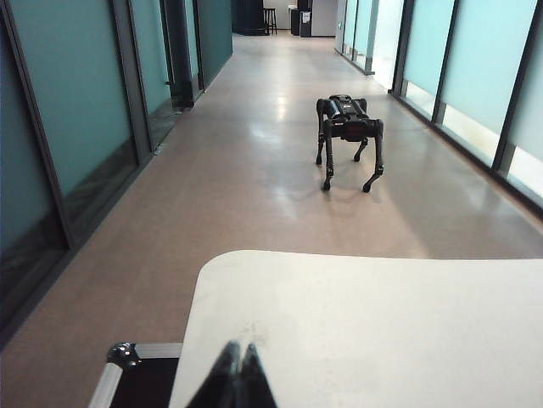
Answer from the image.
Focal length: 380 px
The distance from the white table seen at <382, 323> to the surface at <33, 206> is 157 centimeters.
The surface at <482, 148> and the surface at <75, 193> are 259 centimeters apart.
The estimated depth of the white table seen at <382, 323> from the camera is 33 centimeters.
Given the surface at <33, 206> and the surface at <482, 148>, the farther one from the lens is the surface at <482, 148>.
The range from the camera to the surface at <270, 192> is 232 centimeters.
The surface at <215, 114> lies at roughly 394 centimeters from the camera.
